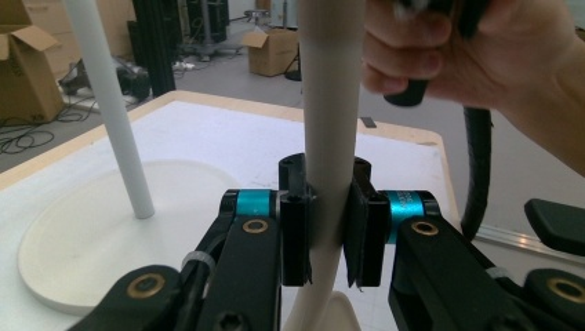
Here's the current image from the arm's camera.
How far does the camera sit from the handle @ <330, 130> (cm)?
7.7
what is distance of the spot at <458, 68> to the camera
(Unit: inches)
7.5
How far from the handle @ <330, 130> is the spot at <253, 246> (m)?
0.034
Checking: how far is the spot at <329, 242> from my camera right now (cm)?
9.1
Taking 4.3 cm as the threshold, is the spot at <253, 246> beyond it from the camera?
Yes.
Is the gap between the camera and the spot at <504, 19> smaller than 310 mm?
Yes.
